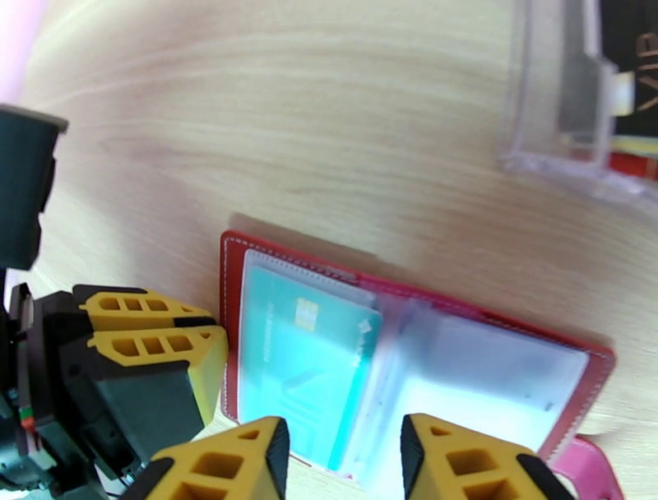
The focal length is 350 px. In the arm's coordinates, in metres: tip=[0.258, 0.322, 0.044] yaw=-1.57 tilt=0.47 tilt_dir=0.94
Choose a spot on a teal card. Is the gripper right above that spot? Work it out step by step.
Teal card: at (304, 363)
Going straight down, the gripper lands at: (379, 380)
Gap right in the image ≈ -0.029 m
Gap up in the image ≈ 0.002 m
Image right, in the arm's axes = (cos(yaw), sin(yaw)) = (cos(-1.57), sin(-1.57)) = (0.001, -1.000)
Image up, in the arm's axes = (-sin(yaw), cos(yaw)) = (1.000, 0.001)
Move = gap right × image right + gap up × image up = -0.029 × (0.001, -1.000) + 0.002 × (1.000, 0.001) = (0.002, 0.029) m
New position = tip + move = (0.258, 0.322) + (0.002, 0.029) = (0.260, 0.351) m
Length of the move = √(0.002² + 0.029²) = 0.029 m
Lined up (within 0.02 m)? 0.029 ≥ 0.02, so no
